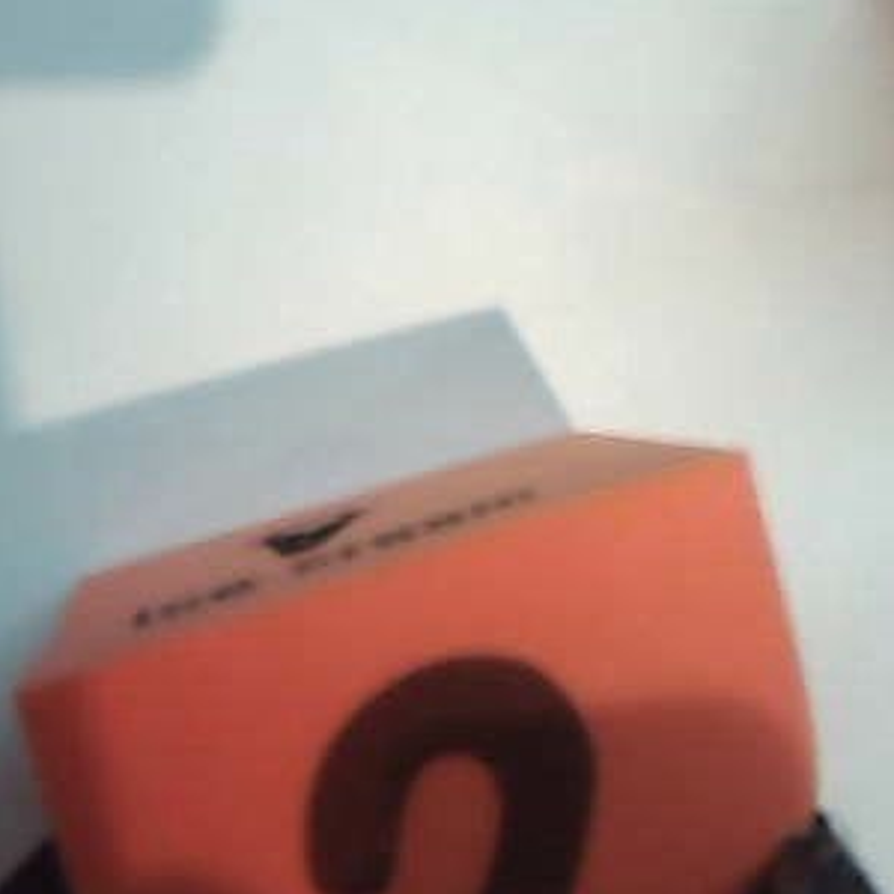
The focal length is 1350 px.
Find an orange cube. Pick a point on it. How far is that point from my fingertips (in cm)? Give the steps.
Where the fingertips would meet: pixel (459, 826), depth ≈ 9.5 cm
Orange cube: pixel (457, 728), depth ≈ 8.7 cm
Ahead = object depth - fingertip depth = 8.7 - 9.5 = -0.8 cm
Right of the fingertips ≈ 0.1 cm
Down from the fingertips ≈ -0.9 cm
Total distance = sqrt(ahead^2 + right^2 + down^2) = sqrt((-0.8)^2 + 0.1^2 + (-0.9)^2) = 1.2 cm
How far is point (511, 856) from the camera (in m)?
0.09
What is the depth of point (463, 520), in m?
0.10
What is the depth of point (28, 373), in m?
0.12
